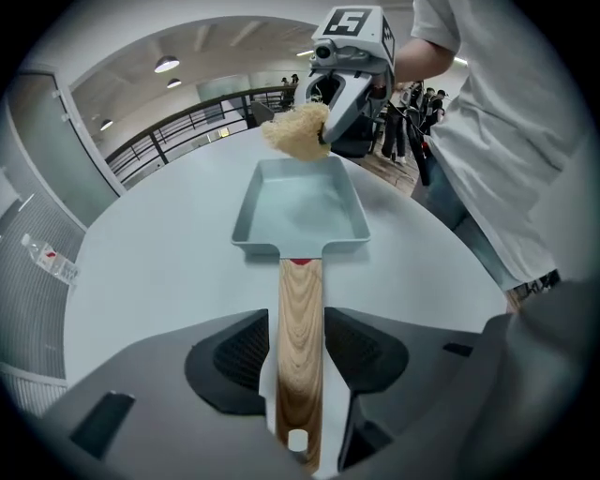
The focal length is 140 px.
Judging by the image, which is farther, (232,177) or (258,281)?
(232,177)

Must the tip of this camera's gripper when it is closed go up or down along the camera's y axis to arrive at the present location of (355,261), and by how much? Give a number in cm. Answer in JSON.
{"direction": "up", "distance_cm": 2.8}

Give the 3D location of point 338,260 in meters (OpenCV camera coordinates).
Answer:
(0.053, 0.024, 0.171)

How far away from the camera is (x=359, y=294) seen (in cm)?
14.7

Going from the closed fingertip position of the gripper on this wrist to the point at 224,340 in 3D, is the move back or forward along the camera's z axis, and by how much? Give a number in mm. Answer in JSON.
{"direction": "back", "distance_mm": 55}

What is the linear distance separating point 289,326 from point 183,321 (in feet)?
0.47

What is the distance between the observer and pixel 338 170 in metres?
0.24

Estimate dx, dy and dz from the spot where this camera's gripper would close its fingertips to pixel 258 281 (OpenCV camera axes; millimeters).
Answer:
(-53, -5, 49)

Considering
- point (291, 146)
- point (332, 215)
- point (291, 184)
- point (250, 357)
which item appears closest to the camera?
point (250, 357)

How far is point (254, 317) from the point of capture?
8.6 cm

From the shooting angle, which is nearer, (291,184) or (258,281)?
(258,281)

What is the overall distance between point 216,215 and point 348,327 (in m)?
0.25

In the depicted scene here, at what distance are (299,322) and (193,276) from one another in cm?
15.7

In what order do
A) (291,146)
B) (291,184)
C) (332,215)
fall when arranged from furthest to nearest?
(291,184)
(332,215)
(291,146)

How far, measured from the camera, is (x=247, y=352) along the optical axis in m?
0.07

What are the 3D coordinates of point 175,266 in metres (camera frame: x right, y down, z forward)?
(-0.179, 0.038, 0.170)

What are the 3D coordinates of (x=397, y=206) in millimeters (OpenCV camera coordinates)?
(181, -62, 220)

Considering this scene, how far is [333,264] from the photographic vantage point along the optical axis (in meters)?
0.17

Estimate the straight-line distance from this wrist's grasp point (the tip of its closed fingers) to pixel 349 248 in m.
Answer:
0.09

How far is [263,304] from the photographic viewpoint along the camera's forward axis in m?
0.14

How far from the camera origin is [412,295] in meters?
0.14

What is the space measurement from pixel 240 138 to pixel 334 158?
418 millimetres

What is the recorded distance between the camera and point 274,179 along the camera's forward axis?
0.26 meters

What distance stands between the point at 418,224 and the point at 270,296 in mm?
260

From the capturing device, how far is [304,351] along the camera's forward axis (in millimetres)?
81

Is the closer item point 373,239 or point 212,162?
point 373,239

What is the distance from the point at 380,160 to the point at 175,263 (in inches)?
90.42
